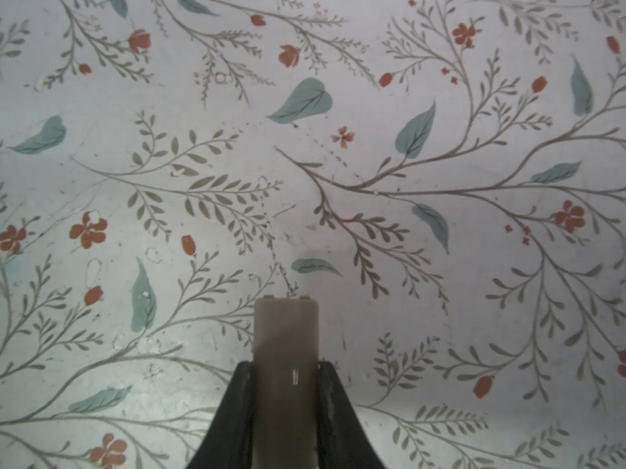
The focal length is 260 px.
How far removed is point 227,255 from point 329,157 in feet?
0.227

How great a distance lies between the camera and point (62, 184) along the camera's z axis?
4.53 inches

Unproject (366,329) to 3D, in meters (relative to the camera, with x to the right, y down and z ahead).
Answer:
(0.025, 0.043, 0.133)

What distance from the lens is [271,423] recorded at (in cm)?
8.8

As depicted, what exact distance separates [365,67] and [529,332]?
0.497 feet

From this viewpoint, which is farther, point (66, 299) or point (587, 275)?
point (587, 275)

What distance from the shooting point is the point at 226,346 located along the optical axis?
0.402ft

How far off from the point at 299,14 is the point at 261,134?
66 mm

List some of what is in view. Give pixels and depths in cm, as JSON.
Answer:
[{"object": "lid", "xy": [285, 337], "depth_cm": 9.4}]

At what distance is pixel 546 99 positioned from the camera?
155mm

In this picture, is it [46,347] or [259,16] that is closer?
[46,347]

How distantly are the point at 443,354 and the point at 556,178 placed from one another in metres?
0.106

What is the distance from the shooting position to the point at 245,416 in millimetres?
70

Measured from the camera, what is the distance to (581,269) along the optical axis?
0.496 ft

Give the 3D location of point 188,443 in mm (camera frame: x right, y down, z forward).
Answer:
(-58, 90, 118)

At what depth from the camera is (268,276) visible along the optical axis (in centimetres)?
12.7

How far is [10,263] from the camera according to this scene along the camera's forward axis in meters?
0.110
